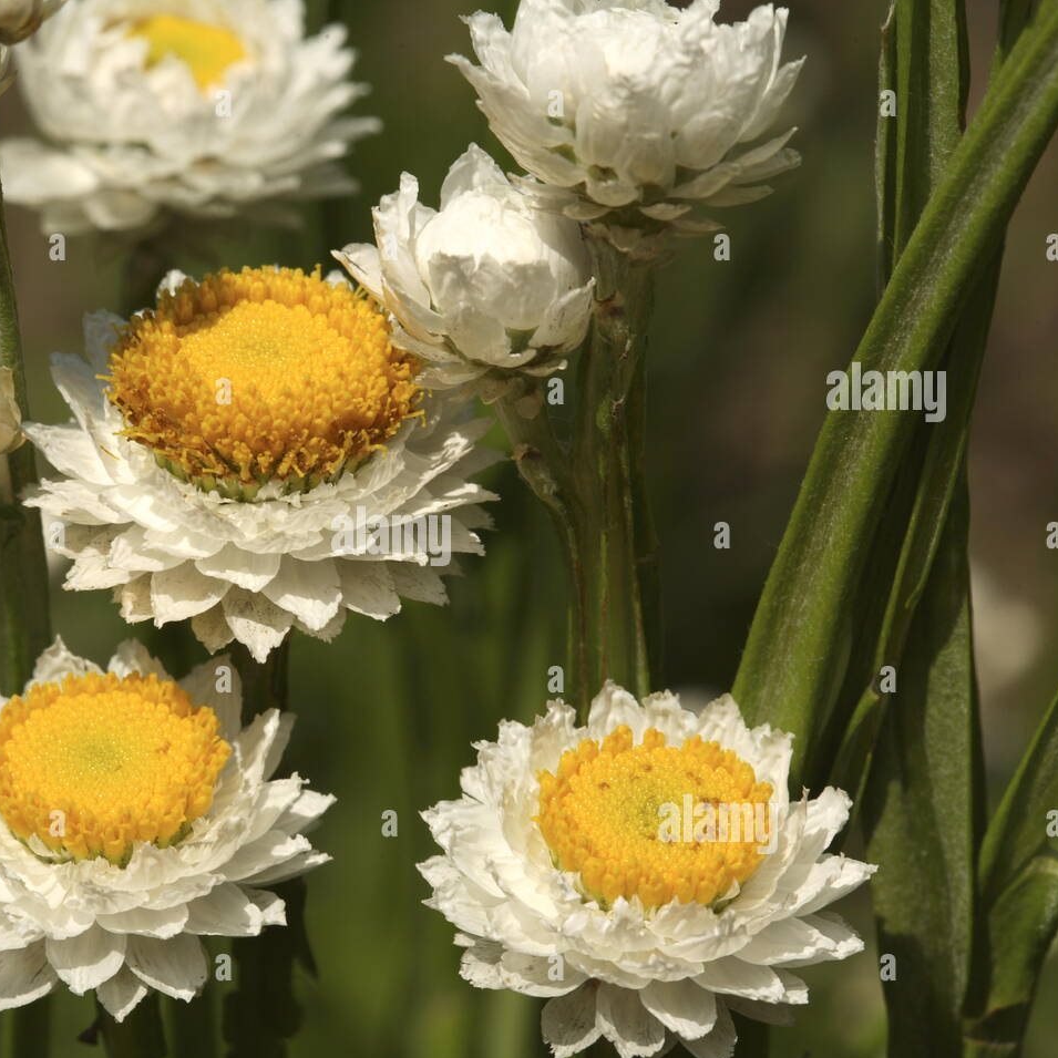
Along the camera's viewing axis, the yellow disc floret near (262,380) is 10 cm out.
The estimated width of the white flower near (256,464) is 2 cm.
Taking depth into account, the green stem near (16,530) and the white flower bud near (476,276) are 2 cm apart.
The camera depth at the white flower near (256,464) is 10 cm.
